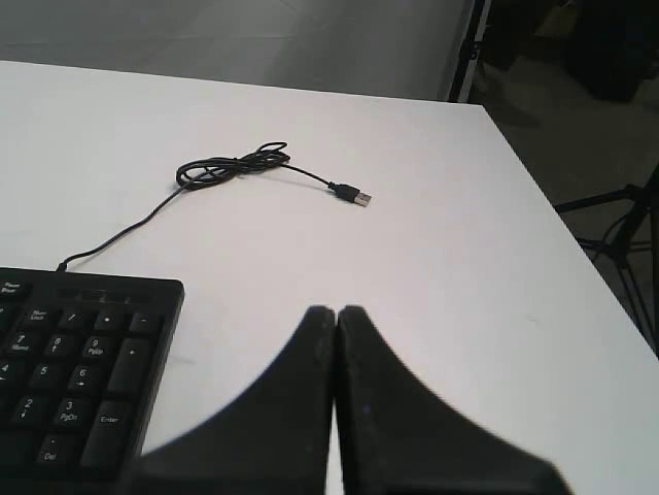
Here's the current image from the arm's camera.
Q: Can the camera see the keyboard right now?
A: yep
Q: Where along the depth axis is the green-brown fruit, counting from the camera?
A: not found
